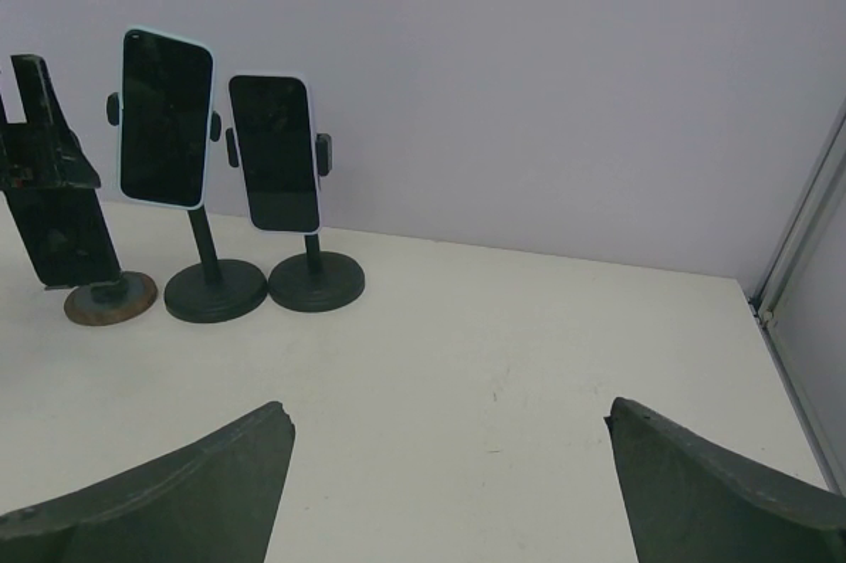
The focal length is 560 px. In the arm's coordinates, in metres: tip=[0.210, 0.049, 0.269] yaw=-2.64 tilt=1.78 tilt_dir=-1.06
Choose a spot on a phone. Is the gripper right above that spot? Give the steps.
Phone: pixel (273, 112)
Going straight down, the gripper lands: below the picture
Error right in the picture ≈ -0.161 m
Error up in the picture ≈ 0.408 m
Picture right, in the arm's axes = (cos(yaw), sin(yaw)) = (cos(-2.64), sin(-2.64)) = (-0.877, -0.481)
Picture up, in the arm's axes = (-sin(yaw), cos(yaw)) = (0.481, -0.877)
Move = error right × picture right + error up × picture up = -0.161 × (-0.877, -0.481) + 0.408 × (0.481, -0.877) = (0.337, -0.280) m
Goal = tip + move = (0.210, 0.049) + (0.337, -0.280) = (0.547, -0.231) m
Distance to move = √(0.337² + (-0.280)²) = 0.438 m
Lined up (within 0.02 m)? 0.438 ≥ 0.02, so no
